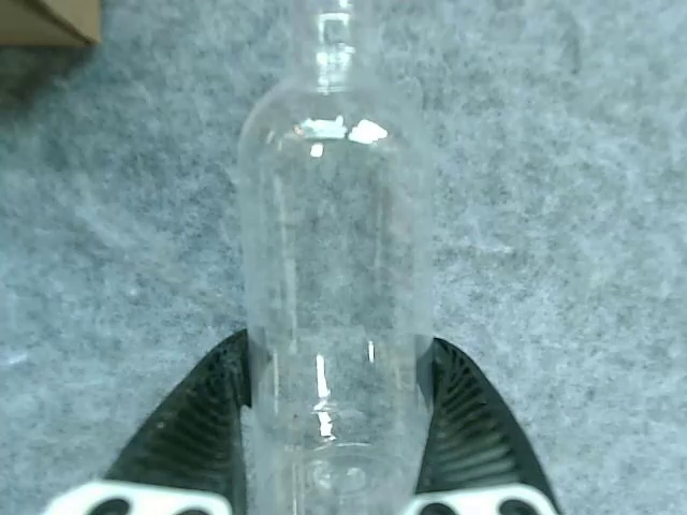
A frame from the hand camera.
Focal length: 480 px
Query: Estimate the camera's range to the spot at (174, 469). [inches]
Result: 3.3 inches, roughly.
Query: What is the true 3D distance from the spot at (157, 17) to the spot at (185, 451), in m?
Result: Just about 0.129 metres.
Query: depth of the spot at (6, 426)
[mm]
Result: I'd say 174 millimetres.
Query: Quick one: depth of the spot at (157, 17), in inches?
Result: Around 5.9 inches.
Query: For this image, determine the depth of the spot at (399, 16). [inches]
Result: Estimated at 6.1 inches.
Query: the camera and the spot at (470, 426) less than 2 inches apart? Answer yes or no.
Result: no
